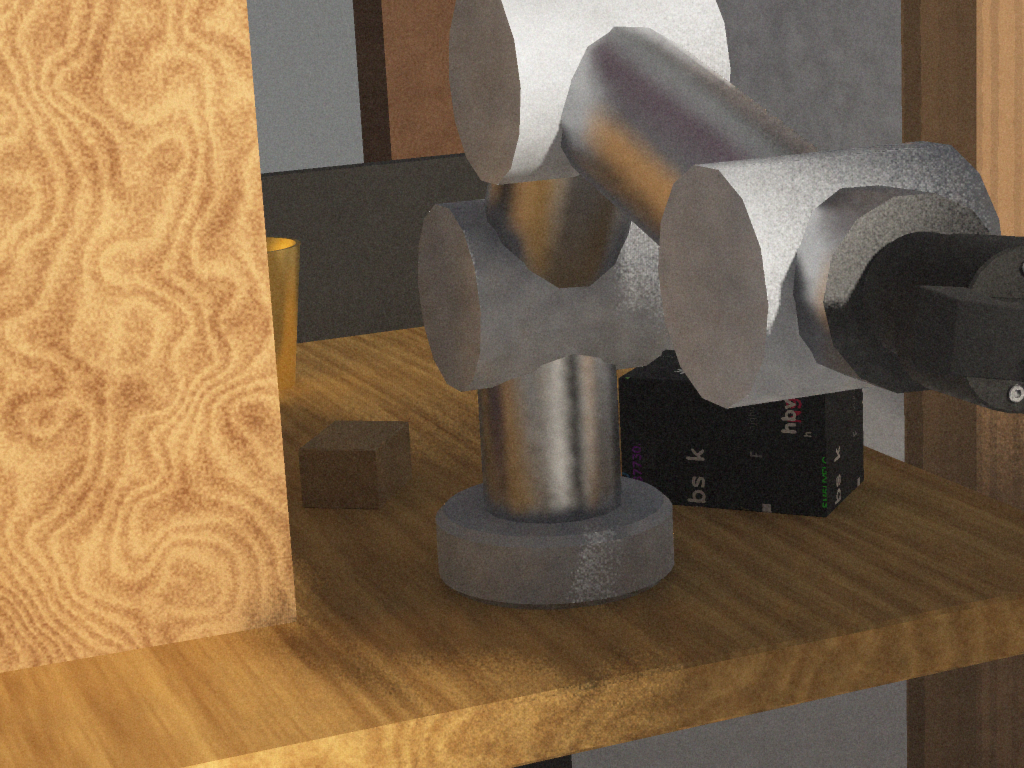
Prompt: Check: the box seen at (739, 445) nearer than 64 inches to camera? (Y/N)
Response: Y

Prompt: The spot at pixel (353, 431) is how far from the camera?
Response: 44.5 inches

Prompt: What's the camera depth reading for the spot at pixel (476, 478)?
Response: 45.2 inches

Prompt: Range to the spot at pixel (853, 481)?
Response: 42.6 inches

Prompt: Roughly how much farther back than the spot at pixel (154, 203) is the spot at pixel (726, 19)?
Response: 163.1 inches

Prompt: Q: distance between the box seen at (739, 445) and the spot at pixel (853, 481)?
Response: 2.9 inches

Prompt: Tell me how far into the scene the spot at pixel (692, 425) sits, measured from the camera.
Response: 41.8 inches

